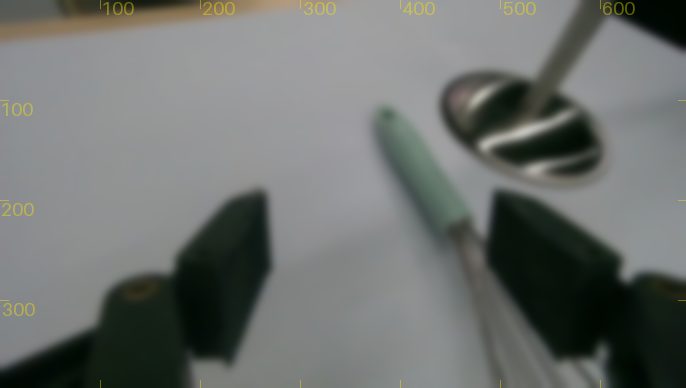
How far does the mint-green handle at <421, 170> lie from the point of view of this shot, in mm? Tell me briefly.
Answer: Around 228 mm.
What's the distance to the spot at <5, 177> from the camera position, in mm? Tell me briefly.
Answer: 216 mm from the camera.
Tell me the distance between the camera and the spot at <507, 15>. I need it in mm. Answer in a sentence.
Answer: I'd estimate 447 mm.
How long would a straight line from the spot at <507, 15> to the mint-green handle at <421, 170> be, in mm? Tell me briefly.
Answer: Estimated: 345 mm.
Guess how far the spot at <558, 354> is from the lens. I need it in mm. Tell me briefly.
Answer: 73 mm or so.
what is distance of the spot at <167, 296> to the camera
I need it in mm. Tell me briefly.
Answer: 62 mm or so.
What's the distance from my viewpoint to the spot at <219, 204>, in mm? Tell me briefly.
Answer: 220 mm from the camera.
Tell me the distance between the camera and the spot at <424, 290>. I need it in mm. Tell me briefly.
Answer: Somewhere near 199 mm.
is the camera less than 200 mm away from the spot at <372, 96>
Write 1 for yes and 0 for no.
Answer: 0
